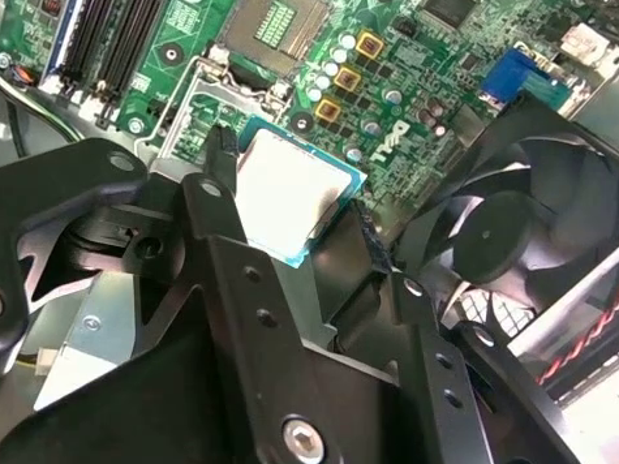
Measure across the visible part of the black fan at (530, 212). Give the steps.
Actual size ≈ 6.1 cm
Opposite edges: (469, 284), (587, 145)
Size in pixels = √((587 − 469)² + (284 − 145)²) = 182 px
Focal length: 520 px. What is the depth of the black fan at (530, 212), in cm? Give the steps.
Depth = focal length × actual size / size in pixels = 520 × 6.1 / 182 = 17.4 cm
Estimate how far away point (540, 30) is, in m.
0.241
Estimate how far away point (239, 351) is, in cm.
7.1
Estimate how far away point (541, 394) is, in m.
0.105
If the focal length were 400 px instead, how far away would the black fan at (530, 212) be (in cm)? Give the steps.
Depth = focal length × actual size / size in pixels = 400 × 6.1 / 182 = 13.4 cm
